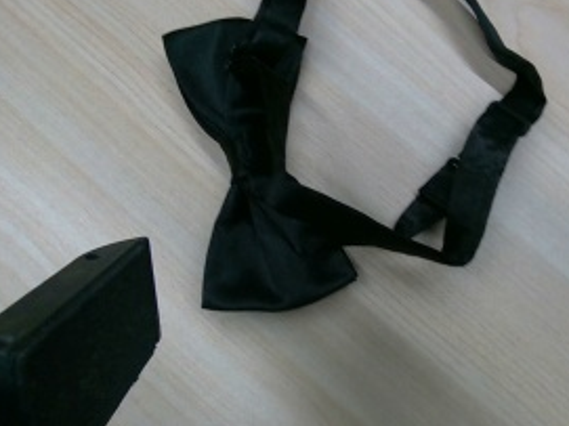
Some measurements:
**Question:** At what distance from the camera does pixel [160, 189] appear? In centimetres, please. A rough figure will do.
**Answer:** Depth: 16 cm.

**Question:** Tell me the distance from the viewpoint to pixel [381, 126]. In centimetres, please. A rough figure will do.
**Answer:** 16 cm.

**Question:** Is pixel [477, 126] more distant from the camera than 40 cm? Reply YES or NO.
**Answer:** NO

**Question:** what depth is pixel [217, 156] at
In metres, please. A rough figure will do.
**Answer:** Estimated at 0.16 m.

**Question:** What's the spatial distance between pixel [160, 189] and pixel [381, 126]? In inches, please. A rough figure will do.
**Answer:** I'd say 3 in.

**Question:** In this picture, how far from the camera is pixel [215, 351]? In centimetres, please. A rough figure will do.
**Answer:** It's 15 cm away.

